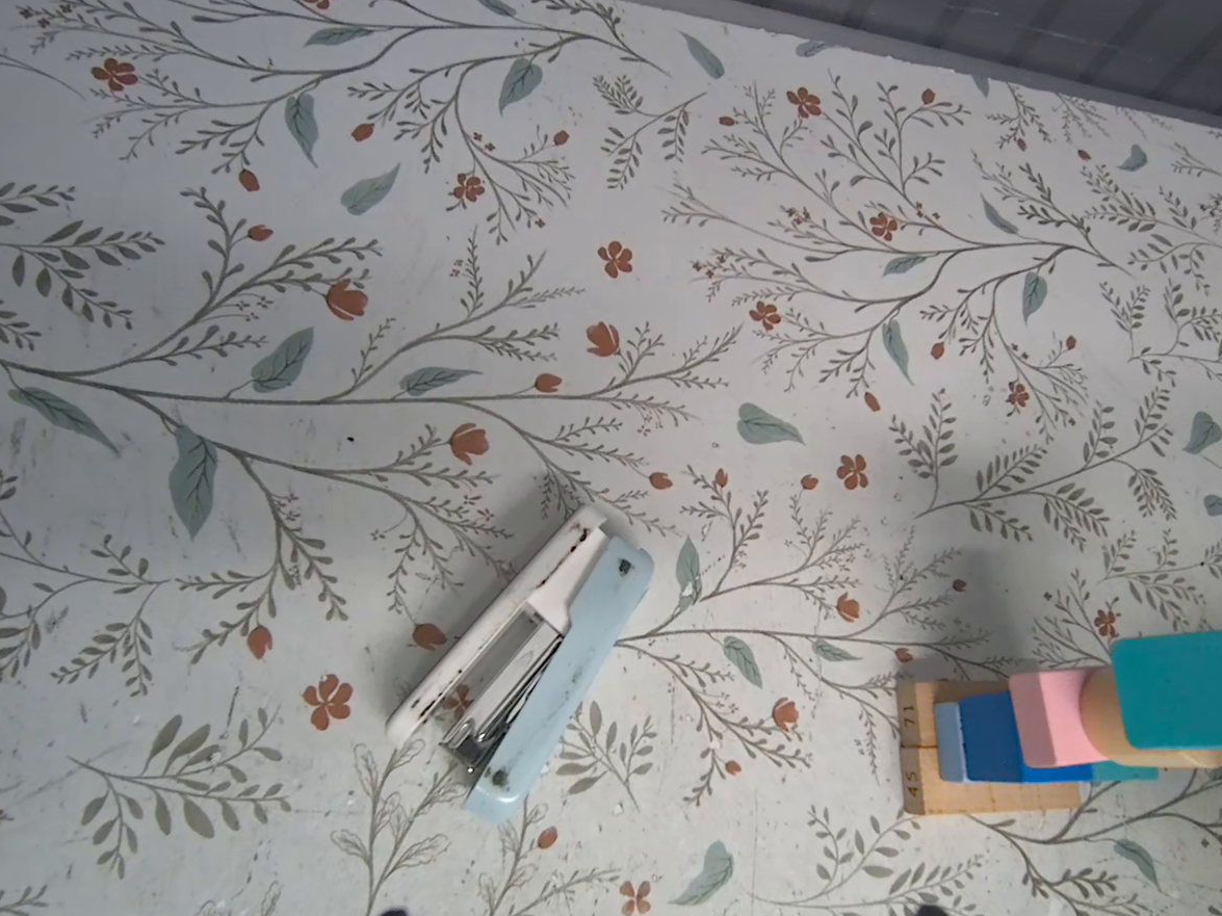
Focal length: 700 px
Moving the pink block located at (1043,689) toward the stapler located at (502,694): is that a move to the left or to the right in this view?
1. right 2. left
2

I need to know whether the stapler located at (502,694) is narrow enough for fingers that open to 6 cm. Is it?
1. No 2. Yes
2

